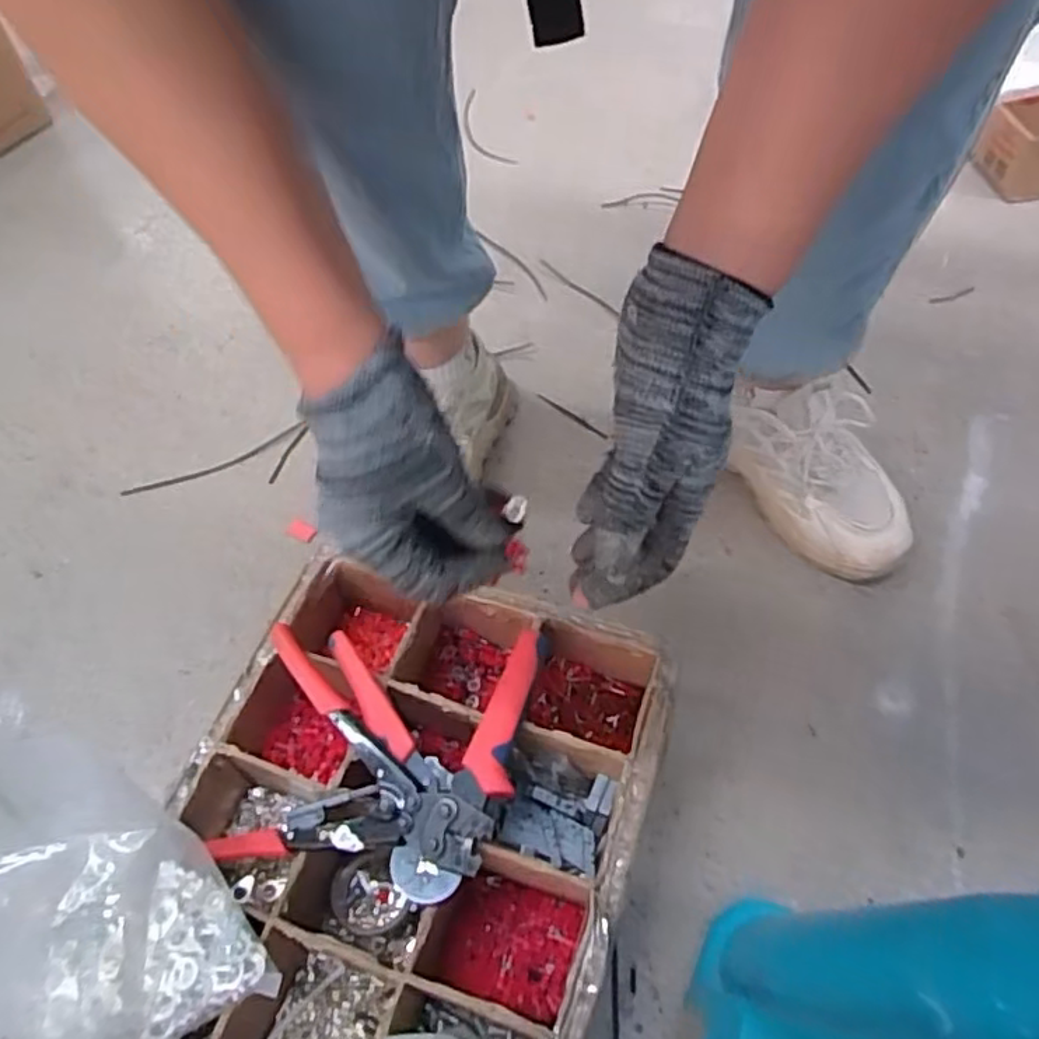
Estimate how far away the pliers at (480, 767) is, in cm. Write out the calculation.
Edges: (537, 627), (414, 902)
Actual size across the view ≈ 18.1 cm
Size in the image = √((537 − 414)² + (902 − 627)²) = 301 px
Focal length ≈ 800 px
Distance from the camera = focal length × actual size / size in the image = 800 × 18.1 / 301 = 48.1 cm
